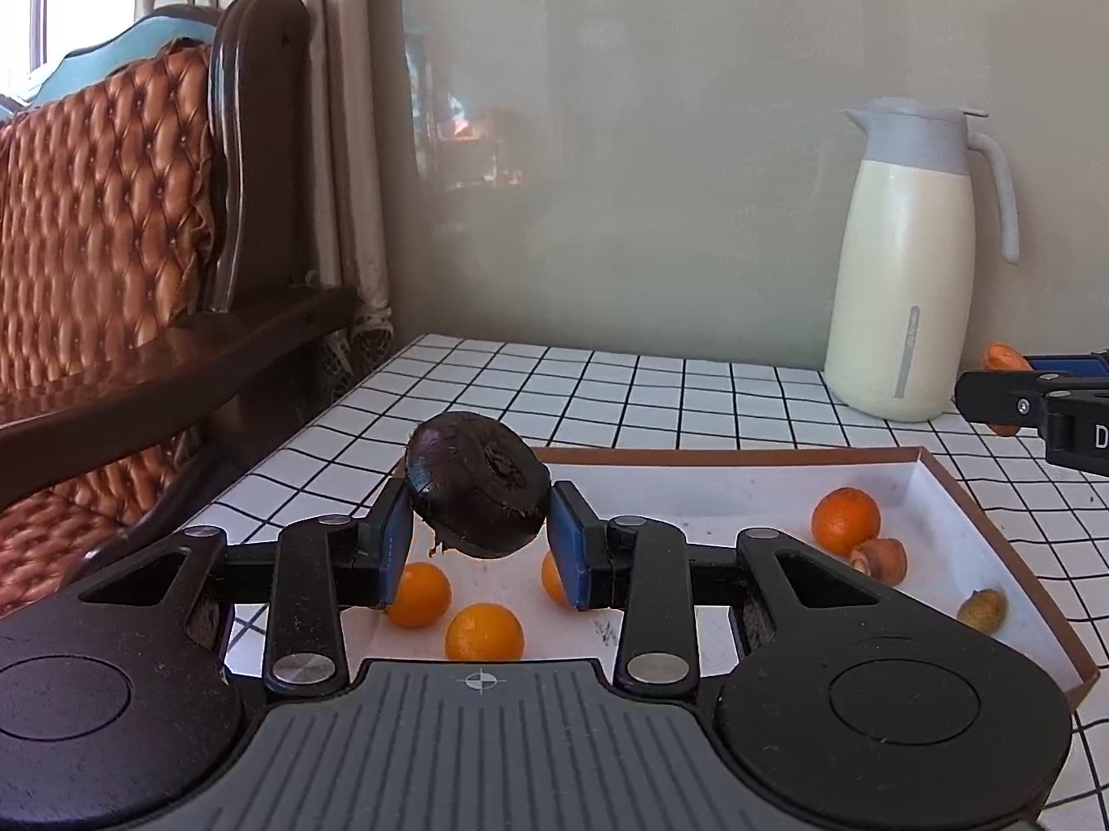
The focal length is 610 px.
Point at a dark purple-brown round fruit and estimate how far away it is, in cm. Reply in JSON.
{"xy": [474, 482], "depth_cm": 13.9}
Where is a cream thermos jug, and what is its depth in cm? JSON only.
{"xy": [906, 281], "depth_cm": 40.0}
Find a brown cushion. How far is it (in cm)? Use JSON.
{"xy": [27, 551], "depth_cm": 51.0}
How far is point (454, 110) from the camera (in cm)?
63.3
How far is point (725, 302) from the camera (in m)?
0.60
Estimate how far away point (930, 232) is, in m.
0.38
